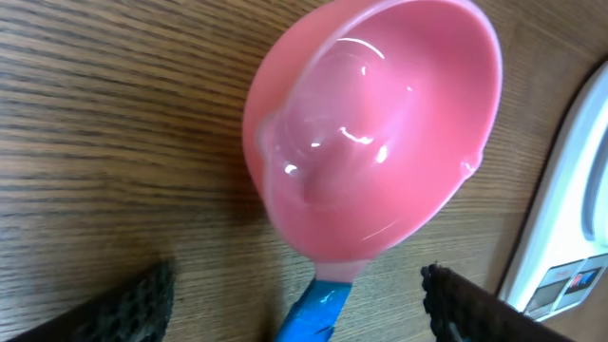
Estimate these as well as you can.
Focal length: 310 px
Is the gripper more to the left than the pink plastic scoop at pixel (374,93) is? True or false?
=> true
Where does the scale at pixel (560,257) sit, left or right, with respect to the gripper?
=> right
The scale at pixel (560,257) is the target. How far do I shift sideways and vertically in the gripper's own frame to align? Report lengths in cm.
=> right 17.4 cm / down 7.1 cm
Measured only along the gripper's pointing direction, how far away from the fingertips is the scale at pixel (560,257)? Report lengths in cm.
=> about 9.0 cm
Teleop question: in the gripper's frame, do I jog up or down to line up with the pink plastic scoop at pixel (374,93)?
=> up
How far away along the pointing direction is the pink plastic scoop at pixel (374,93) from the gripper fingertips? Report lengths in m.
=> about 0.032 m
